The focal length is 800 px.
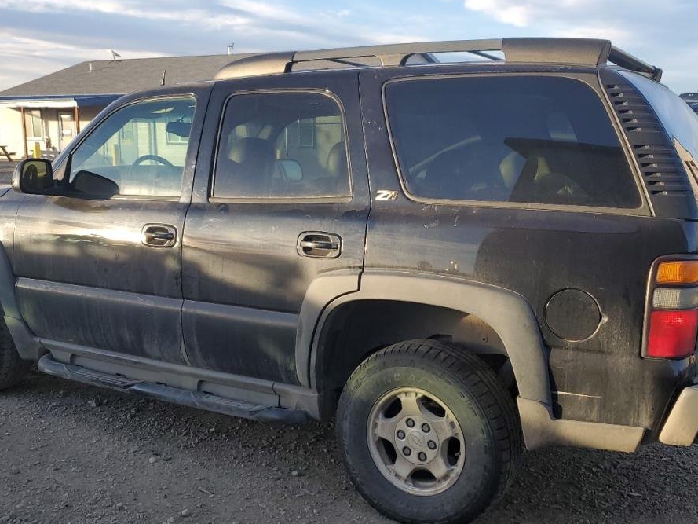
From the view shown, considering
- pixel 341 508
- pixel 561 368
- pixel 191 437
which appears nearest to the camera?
pixel 561 368

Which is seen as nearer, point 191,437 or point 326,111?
point 326,111

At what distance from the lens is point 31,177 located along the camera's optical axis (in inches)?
170

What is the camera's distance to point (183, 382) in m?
4.01

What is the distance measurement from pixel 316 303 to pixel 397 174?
65cm

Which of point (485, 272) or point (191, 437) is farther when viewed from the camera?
point (191, 437)

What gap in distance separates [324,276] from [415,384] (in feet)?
1.95

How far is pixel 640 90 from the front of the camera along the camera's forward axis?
3063 millimetres

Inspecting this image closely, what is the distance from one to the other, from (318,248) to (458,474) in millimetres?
1110

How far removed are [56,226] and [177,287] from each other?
36.5 inches

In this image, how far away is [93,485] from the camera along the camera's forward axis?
3749 millimetres

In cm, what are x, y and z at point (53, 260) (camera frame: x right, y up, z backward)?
(-161, 1, -439)

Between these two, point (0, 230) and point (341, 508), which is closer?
point (341, 508)

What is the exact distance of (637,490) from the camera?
375cm

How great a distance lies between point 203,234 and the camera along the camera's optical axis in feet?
12.5

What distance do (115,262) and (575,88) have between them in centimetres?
240

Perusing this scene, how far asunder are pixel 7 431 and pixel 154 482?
1130mm

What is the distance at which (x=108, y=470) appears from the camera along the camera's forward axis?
12.9ft

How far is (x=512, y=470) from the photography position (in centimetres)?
321

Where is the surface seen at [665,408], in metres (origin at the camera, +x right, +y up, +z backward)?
(1.15, -0.54, -2.91)

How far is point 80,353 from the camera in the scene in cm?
439

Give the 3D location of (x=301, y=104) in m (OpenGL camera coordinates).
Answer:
(-0.22, 0.73, -3.75)

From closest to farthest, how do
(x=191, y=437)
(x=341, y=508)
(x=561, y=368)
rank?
(x=561, y=368) → (x=341, y=508) → (x=191, y=437)
